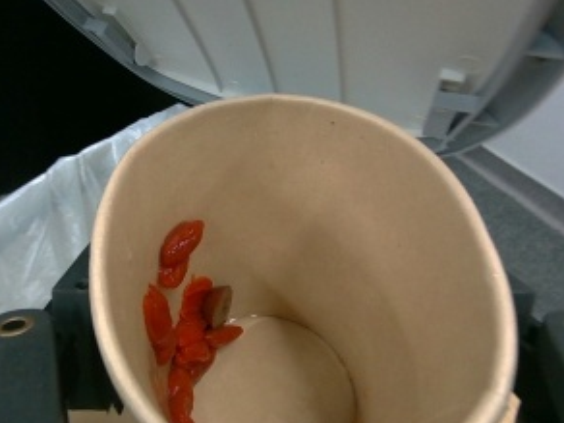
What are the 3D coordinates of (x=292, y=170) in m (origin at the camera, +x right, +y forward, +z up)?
(0.002, 0.115, 0.011)

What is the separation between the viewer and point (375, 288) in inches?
4.47

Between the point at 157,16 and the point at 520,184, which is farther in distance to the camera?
the point at 520,184

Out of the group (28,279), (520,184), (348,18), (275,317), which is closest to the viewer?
(348,18)

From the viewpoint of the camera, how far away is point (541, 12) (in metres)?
0.103

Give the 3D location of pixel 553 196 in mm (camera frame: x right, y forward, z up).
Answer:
(878, 1479, 50)

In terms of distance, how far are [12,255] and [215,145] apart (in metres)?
0.139

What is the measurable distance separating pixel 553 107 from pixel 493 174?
310 mm

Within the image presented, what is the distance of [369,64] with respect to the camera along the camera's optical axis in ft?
0.508

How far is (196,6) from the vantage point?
0.163 metres

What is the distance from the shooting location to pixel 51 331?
6.2 centimetres

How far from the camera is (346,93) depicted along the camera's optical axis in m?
0.177

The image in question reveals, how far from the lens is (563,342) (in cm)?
6.8

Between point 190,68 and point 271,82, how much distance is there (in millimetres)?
45

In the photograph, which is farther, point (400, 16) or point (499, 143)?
point (499, 143)

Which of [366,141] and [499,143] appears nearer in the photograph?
[366,141]

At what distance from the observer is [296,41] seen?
0.160m

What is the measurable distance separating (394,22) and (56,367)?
12.9cm

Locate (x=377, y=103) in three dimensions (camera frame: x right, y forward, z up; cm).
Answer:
(3.8, 17.5, 4.3)

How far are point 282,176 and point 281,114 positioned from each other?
0.022 m

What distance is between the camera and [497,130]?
14.9 centimetres

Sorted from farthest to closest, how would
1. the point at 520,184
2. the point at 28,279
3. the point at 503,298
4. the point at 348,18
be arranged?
the point at 520,184 > the point at 28,279 > the point at 348,18 > the point at 503,298
